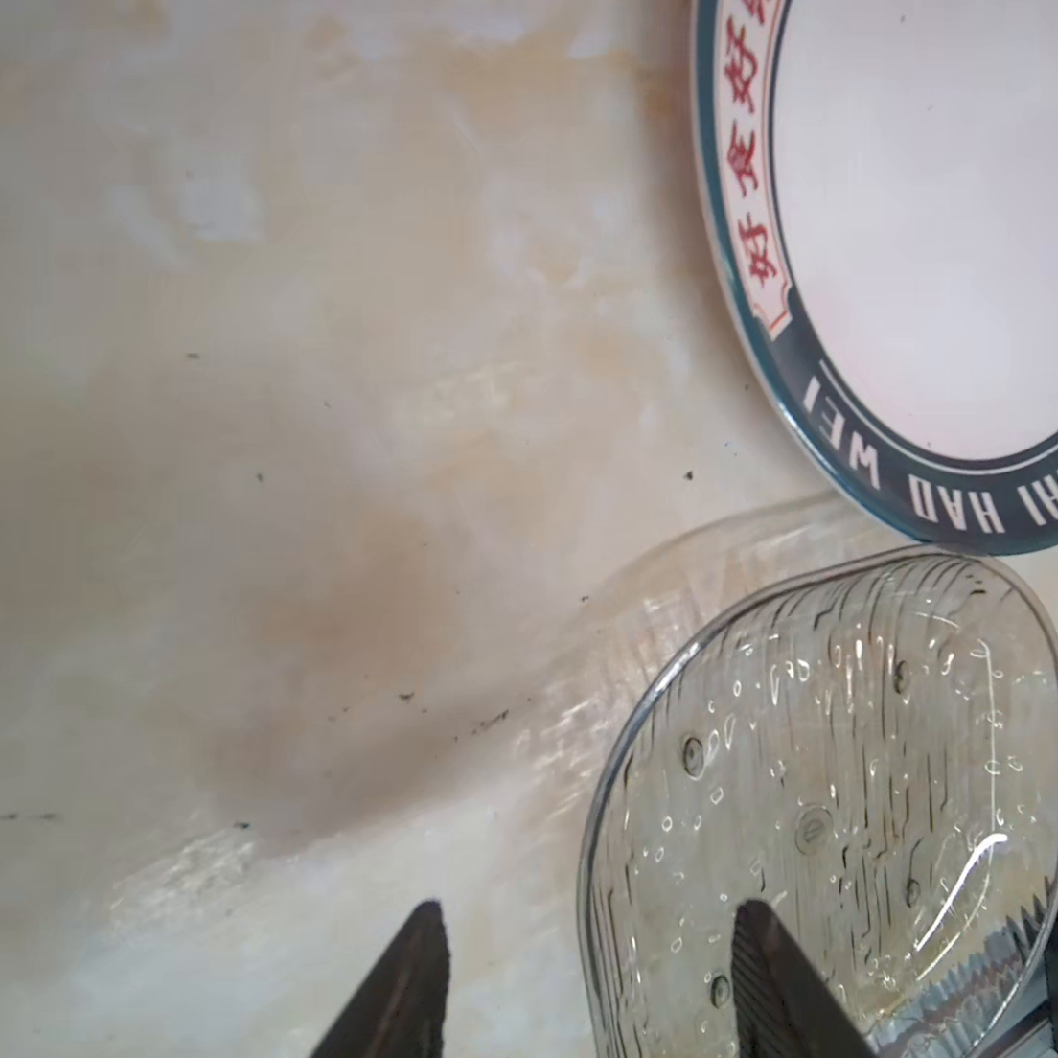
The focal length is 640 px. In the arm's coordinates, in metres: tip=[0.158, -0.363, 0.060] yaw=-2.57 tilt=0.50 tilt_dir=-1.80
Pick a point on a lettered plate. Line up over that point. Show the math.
Lettered plate: at (987, 177)
Where the gripper would land: (506, 785)
Offset right in the picture ~ 0.123 m
Offset up in the picture ~ 0.132 m
Picture right, in the arm's axes = (cos(yaw), sin(yaw)) = (cos(-2.57), sin(-2.57)) = (-0.841, -0.541)
Picture up, in the arm's axes = (-sin(yaw), cos(yaw)) = (0.541, -0.841)
Move = offset right * picture right + offset up * picture up = 0.123 * (-0.841, -0.541) + 0.132 * (0.541, -0.841) = (-0.032, -0.178) m
Target = tip + move = (0.158, -0.363) + (-0.032, -0.178) = (0.126, -0.541) m
Length of the move = sqrt((-0.032)**2 + (-0.178)**2) = 0.181 m
Lined up before the move (within 0.02 m)? 0.181 >= 0.02, so no
